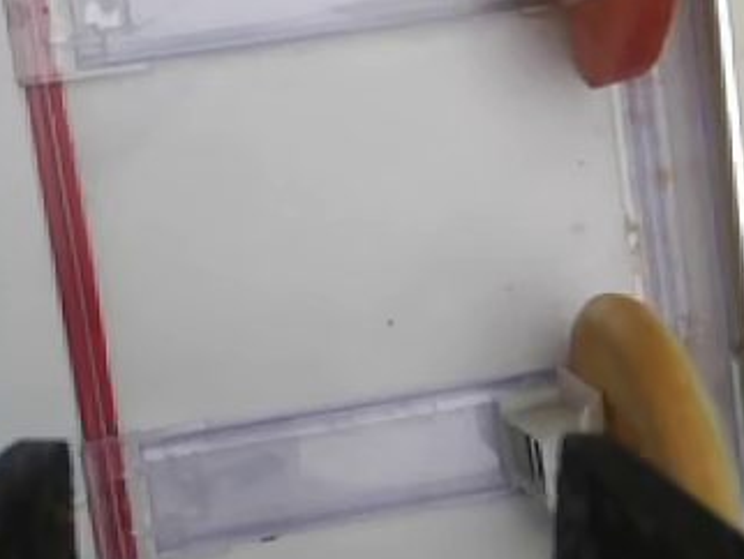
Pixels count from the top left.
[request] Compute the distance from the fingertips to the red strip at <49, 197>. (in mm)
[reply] 216 millimeters
